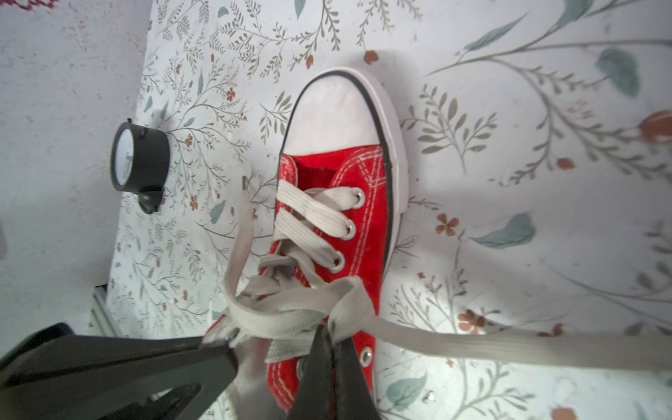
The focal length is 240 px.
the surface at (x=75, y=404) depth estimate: 7.9cm
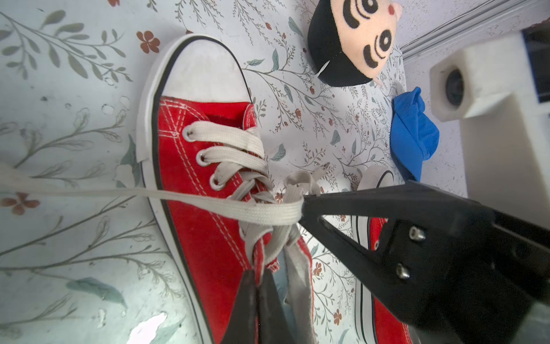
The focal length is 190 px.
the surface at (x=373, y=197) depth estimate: 10.0cm
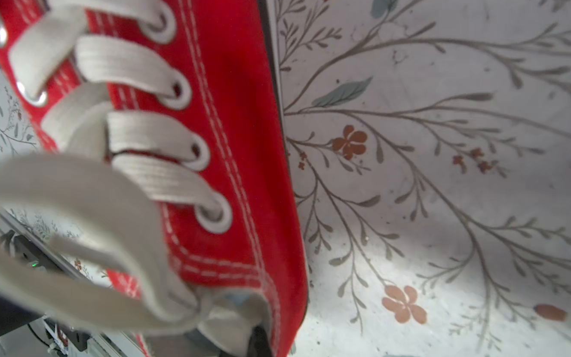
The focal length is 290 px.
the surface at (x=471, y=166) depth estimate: 12.5cm
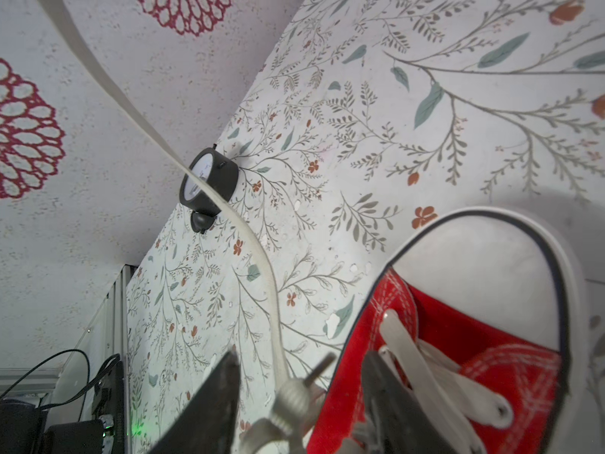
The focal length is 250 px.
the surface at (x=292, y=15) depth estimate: 48.7cm
